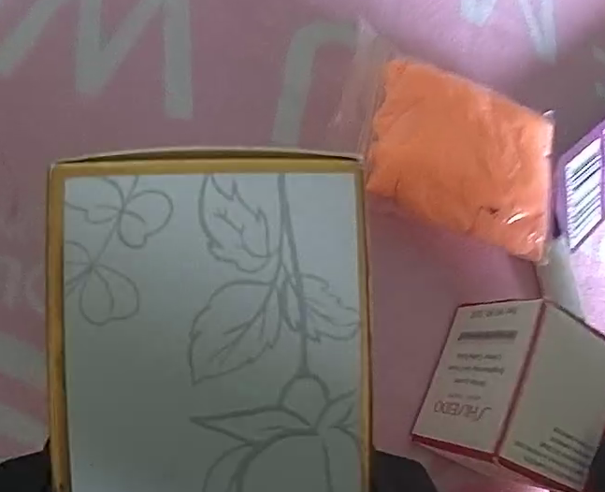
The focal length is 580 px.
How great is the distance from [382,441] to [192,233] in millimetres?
105

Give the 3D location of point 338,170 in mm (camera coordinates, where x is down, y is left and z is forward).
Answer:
(-11, -6, 86)

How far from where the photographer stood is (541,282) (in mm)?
186

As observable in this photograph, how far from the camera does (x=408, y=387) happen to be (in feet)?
0.538

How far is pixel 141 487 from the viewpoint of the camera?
74mm

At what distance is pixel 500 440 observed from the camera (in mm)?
128

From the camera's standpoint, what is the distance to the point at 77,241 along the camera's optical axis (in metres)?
0.077

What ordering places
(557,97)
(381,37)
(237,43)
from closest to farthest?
1. (237,43)
2. (381,37)
3. (557,97)

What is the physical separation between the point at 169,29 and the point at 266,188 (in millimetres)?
93

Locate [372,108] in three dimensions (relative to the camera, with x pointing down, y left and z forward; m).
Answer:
(-0.042, -0.022, 0.173)

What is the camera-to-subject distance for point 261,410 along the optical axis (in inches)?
3.12

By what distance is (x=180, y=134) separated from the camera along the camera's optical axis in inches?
5.85

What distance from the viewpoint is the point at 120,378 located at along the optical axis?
0.249ft

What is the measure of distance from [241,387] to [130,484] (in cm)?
2.1

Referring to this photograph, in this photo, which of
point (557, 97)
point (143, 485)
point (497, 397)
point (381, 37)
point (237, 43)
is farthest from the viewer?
point (557, 97)

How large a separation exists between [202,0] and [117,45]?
0.030 metres

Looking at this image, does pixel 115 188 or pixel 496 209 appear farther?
pixel 496 209

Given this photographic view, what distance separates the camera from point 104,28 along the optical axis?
14.5cm

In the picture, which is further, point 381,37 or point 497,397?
point 381,37

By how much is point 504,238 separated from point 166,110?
0.342 ft

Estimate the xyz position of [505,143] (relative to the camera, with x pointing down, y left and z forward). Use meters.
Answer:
(-0.031, -0.062, 0.167)

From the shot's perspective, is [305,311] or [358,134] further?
[358,134]

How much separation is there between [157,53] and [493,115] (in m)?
0.100
